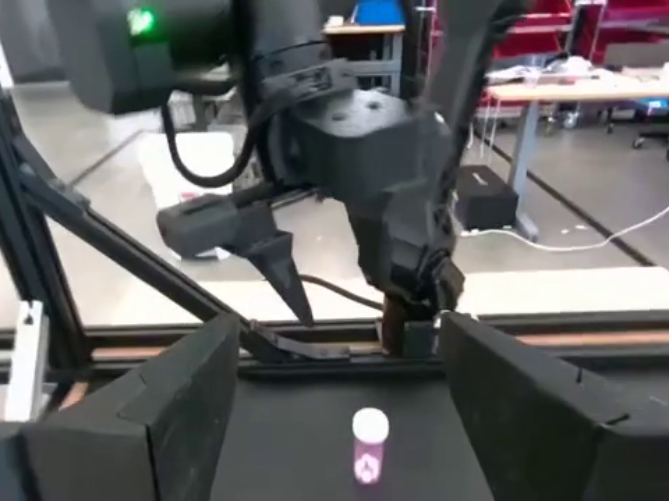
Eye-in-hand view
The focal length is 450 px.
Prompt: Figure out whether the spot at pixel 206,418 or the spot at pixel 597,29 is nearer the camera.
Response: The spot at pixel 206,418

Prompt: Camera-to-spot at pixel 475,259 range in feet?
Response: 7.7 ft

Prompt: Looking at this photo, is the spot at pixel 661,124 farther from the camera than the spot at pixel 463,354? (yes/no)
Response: Yes

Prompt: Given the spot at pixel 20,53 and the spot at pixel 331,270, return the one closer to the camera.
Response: The spot at pixel 331,270

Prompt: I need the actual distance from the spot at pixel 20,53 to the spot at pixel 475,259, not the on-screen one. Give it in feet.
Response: 17.4 ft

